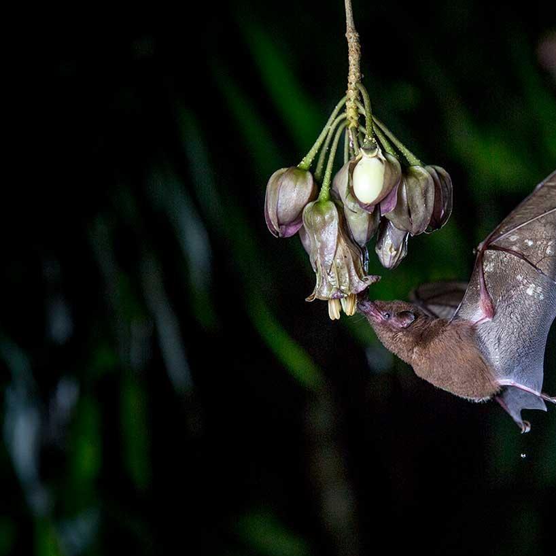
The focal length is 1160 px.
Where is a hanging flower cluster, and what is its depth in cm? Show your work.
Location: (356, 202)
Edge pixels: (310, 300), (387, 130)
Apparent size = √((387 - 310)² + (300 - 130)²) = 187 px
Physical size ≈ 6.1 cm
Depth = focal length · physical size / apparent size = 1160 · 6.1 / 187 = 37.8 cm
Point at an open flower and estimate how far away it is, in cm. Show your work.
Location: (334, 254)
Edge pixels: (317, 201), (349, 304)
Apparent size = √((349 - 317)² + (304 - 201)²) = 108 px
Physical size ≈ 3.5 cm
Depth = focal length · physical size / apparent size = 1160 · 3.5 / 108 = 37.6 cm
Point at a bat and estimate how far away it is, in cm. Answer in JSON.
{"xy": [506, 292], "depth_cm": 42.9}
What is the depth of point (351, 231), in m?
0.382
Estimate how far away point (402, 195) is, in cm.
37.9
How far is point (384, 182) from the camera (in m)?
0.363
